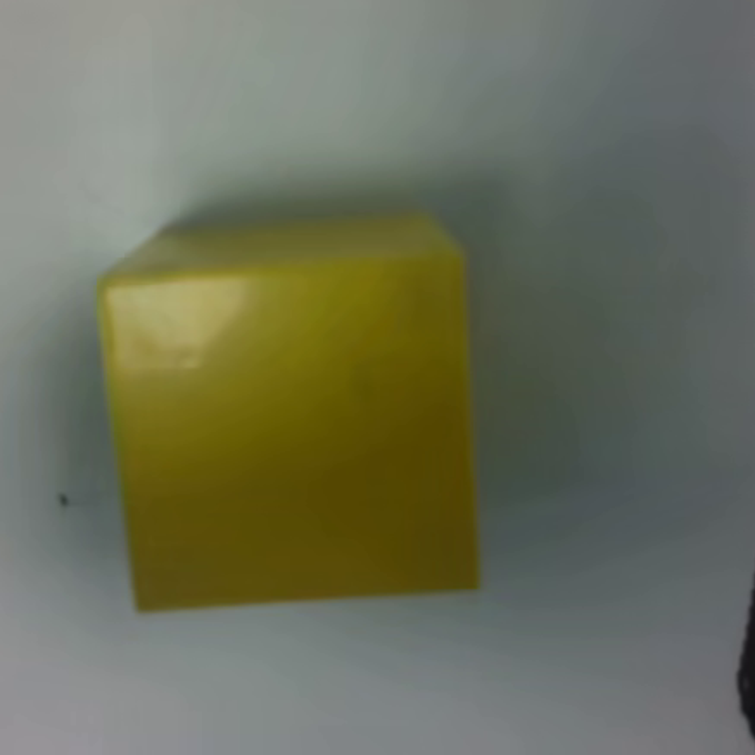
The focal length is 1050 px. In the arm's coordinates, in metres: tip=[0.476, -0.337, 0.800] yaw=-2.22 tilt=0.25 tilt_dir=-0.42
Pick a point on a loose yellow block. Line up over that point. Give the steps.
Loose yellow block: pixel (291, 415)
Where the gripper would land: (315, 601)
Error right in the picture: about -0.004 m
Error up in the picture: about 0.021 m
Picture right, in the arm's axes = (cos(yaw), sin(yaw)) = (cos(-2.22), sin(-2.22)) = (-0.605, -0.797)
Picture up, in the arm's axes = (-sin(yaw), cos(yaw)) = (0.797, -0.605)
Move = error right * picture right + error up * picture up = -0.004 * (-0.605, -0.797) + 0.021 * (0.797, -0.605) = (0.019, -0.010) m
Goal = tip + move = (0.476, -0.337) + (0.019, -0.010) = (0.495, -0.347) m
Distance to move = sqrt(0.019^2 + (-0.010)^2) = 0.021 m
Lined up before moving (within 0.02 m)? 0.021 >= 0.02, so no
